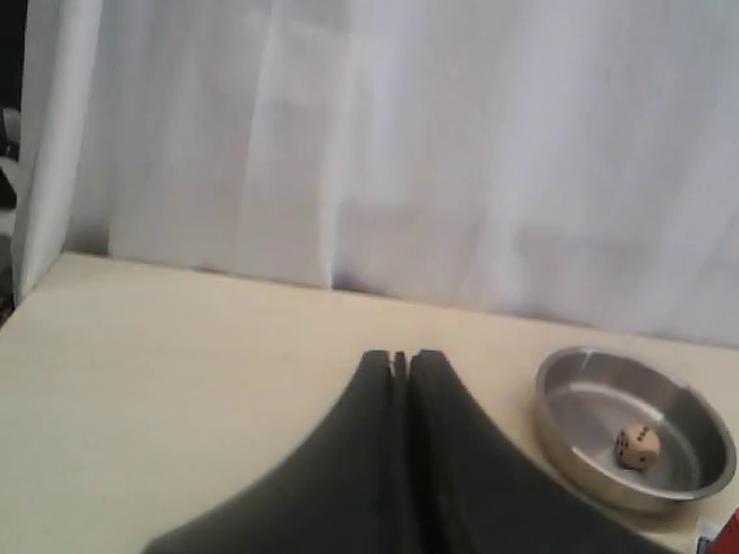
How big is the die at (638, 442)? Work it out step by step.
Physical size ≈ 4.1 cm
Edges: (632, 470), (643, 424)
Apparent size = sqrt((643 - 632)^2 + (470 - 424)^2) = 47 px
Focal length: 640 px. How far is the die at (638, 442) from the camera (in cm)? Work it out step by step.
Distance = focal length * physical size / apparent size = 640 * 4.1 / 47 = 55.8 cm
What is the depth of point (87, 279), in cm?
66.0
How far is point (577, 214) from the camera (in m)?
0.688
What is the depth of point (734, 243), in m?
0.709
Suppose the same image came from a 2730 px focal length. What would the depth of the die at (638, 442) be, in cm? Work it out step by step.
Distance = focal length * physical size / apparent size = 2730 * 4.1 / 47 = 238.1 cm
